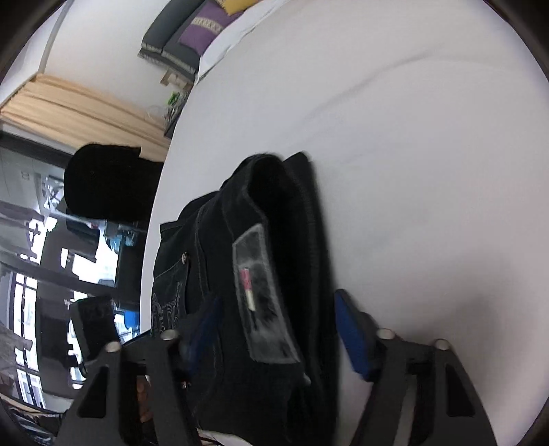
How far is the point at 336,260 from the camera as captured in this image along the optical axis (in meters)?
0.133

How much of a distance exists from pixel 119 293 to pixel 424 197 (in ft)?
5.660

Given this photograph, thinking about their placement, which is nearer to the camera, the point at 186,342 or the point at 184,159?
the point at 186,342

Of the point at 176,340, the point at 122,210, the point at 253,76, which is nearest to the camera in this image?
the point at 176,340

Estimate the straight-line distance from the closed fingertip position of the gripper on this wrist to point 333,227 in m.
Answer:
0.058

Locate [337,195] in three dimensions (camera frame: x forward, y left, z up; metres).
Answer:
(0.146, -0.044, 0.029)

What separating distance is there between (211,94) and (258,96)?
0.404 m

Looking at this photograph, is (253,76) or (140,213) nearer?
(253,76)

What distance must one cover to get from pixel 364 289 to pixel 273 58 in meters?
0.442

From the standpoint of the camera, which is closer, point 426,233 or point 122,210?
point 426,233

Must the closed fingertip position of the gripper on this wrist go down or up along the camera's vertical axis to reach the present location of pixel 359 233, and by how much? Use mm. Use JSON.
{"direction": "up", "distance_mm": 38}

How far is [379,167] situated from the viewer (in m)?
0.127

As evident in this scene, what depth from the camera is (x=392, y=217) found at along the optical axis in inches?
4.49

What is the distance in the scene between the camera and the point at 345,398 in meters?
0.096

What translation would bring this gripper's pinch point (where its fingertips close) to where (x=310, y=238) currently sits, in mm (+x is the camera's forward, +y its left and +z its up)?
(-2, -19, 34)

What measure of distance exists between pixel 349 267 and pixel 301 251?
1.27 inches

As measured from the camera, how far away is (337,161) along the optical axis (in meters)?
0.152

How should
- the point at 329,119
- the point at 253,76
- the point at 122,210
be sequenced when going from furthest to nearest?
the point at 122,210
the point at 253,76
the point at 329,119

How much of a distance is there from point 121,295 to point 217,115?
1482 millimetres

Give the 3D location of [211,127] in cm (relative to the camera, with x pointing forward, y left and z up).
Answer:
(39.8, 13.8, 23.2)

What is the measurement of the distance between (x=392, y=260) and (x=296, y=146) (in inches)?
5.42

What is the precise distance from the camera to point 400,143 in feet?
0.388

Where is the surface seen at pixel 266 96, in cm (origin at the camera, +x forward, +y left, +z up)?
(27.1, 1.4, 21.2)

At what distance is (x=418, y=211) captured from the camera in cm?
10.3

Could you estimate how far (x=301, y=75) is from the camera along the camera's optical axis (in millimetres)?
225

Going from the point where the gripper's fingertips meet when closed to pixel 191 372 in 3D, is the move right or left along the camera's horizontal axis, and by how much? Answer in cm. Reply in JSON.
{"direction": "left", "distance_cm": 3.2}

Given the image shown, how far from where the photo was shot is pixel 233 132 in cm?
30.6
